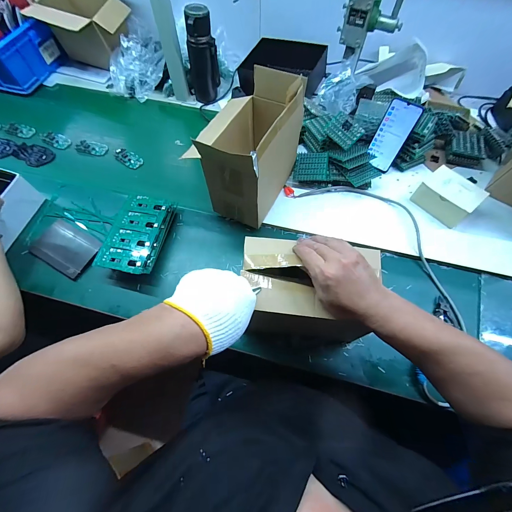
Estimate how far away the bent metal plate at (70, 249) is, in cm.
61.9
